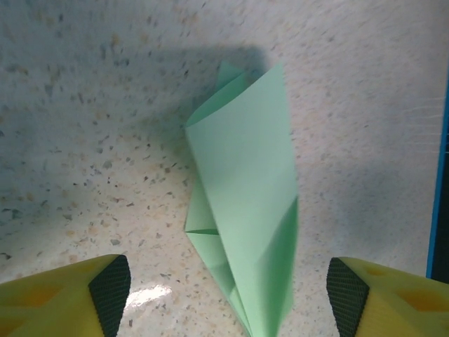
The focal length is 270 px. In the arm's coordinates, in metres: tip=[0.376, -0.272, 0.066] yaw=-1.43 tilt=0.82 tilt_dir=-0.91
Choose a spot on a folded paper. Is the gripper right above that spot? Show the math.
Folded paper: pixel (245, 196)
Going straight down, the gripper lands at: (152, 229)
Offset right in the picture ≈ 0.040 m
Offset up in the picture ≈ 0.014 m
Picture right, in the arm's axes = (cos(yaw), sin(yaw)) = (cos(-1.43), sin(-1.43)) = (0.140, -0.990)
Picture up, in the arm's axes = (-sin(yaw), cos(yaw)) = (0.990, 0.140)
Move = offset right × picture right + offset up × picture up = 0.040 × (0.140, -0.990) + 0.014 × (0.990, 0.140) = (0.019, -0.038) m
New position = tip + move = (0.376, -0.272) + (0.019, -0.038) = (0.395, -0.310) m
Length of the move = √(0.019² + (-0.038)²) = 0.042 m
Lined up (within 0.02 m)? 0.042 ≥ 0.02, so no
